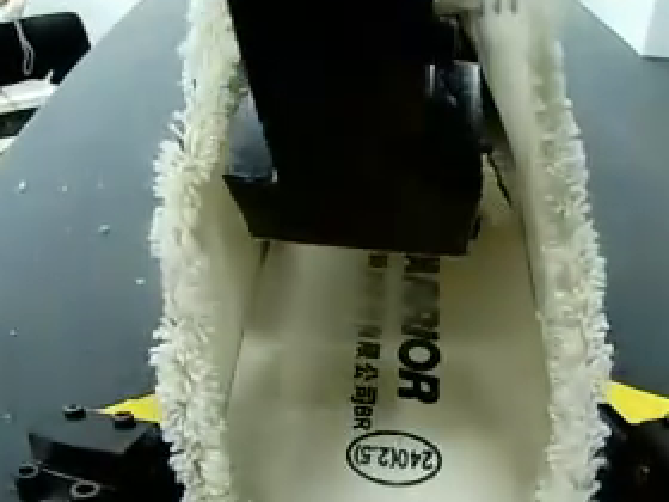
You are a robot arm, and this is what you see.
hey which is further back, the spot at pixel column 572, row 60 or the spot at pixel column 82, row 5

the spot at pixel column 82, row 5

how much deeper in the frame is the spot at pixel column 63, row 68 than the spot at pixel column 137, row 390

about 103.2 cm

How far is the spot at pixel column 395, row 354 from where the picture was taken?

about 11.4 cm

